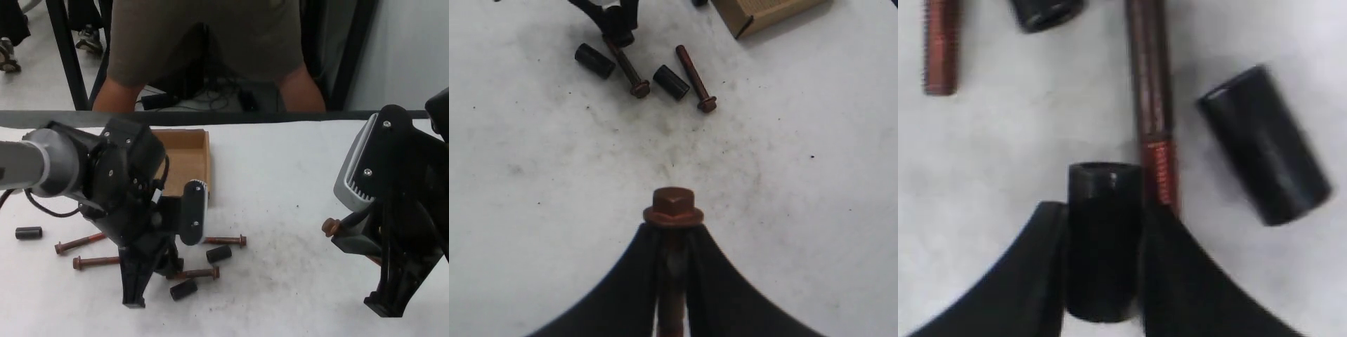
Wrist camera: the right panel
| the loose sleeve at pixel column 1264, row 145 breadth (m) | 0.02 |
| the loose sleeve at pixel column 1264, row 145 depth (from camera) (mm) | 118 |
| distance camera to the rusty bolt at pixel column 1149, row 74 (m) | 0.13 |
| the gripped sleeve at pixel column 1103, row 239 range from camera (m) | 0.11 |
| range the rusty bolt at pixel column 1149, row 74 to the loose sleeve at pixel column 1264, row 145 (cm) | 3 |
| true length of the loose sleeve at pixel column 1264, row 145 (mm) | 35 |
